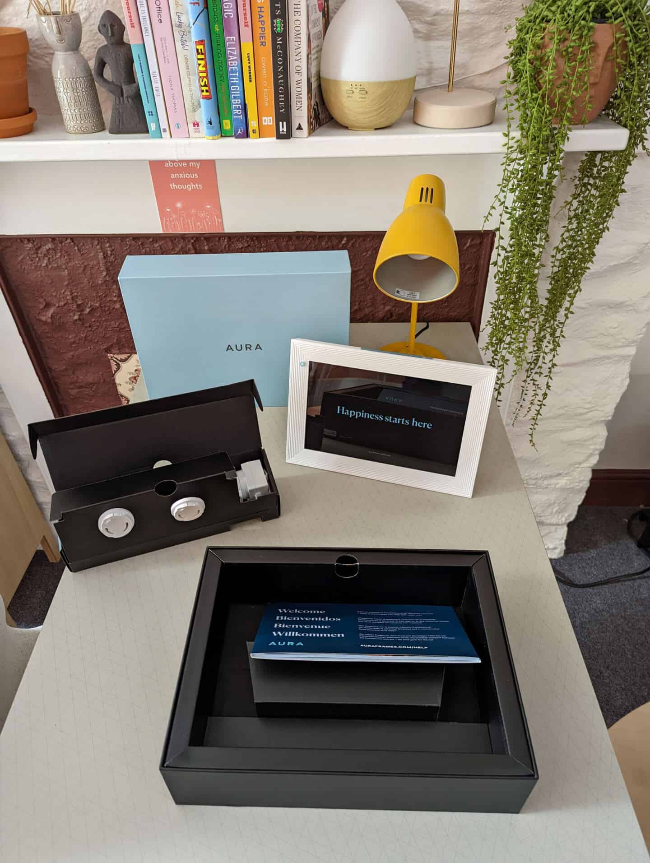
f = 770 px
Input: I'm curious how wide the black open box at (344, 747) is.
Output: roughly 32.5 cm
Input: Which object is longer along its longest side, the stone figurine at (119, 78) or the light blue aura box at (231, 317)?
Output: my pick is the light blue aura box
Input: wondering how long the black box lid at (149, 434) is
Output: around 27.1 cm
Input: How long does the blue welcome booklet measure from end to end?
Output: It comes to about 20.8 cm.
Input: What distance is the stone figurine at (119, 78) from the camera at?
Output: Close to 96.7 cm.
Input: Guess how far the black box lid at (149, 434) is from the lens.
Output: About 89.1 cm from the camera.
